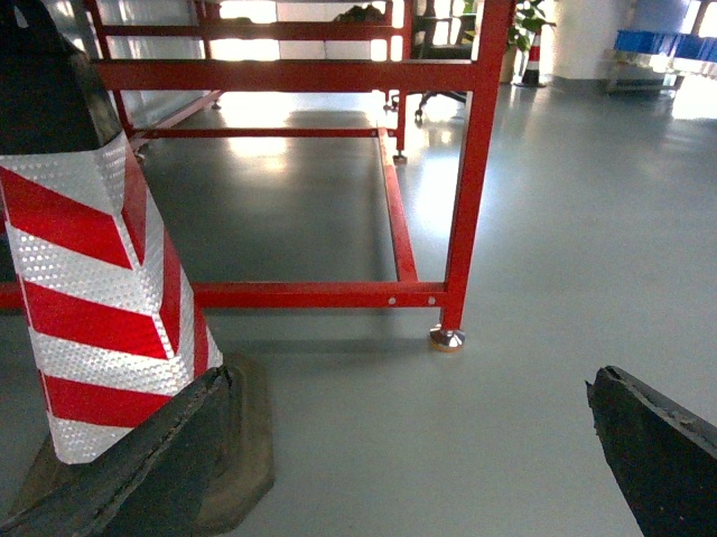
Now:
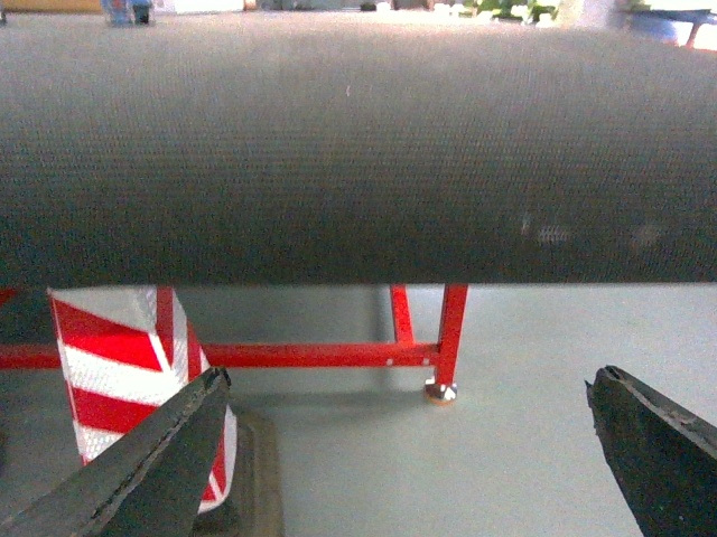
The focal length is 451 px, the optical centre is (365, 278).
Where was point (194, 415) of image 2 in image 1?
on the gripper
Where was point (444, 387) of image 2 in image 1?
[450, 333]
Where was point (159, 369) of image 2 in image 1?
[128, 265]
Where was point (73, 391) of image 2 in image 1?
[26, 285]
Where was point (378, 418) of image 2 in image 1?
[378, 365]
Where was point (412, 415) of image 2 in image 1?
[416, 362]
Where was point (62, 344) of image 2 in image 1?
[11, 225]
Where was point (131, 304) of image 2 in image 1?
[93, 180]
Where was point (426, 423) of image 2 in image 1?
[430, 370]
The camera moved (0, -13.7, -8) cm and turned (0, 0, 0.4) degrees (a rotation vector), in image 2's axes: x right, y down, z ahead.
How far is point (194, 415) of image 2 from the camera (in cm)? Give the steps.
In image 1: it moves with the camera, so can't triangulate
Depth ≈ 8.2 cm
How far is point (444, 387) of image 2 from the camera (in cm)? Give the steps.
In image 1: (450, 333)
Lens distortion: small
Corrected for the turn = (450, 333) rotated by (0, 0, -0.4) degrees = (450, 332)
Shift in y = 332 - 387 = -55 px
Pixels from centre = 332 - 278 = 54 px
Depth = (focal length × move down - pixels from centre × move ahead) / shift = (451 × (-13.7) - 54 × (-8)) / (-55) = (-6178.7 - (-432)) / (-55) = -5746.7 / (-55) = 104.5 cm
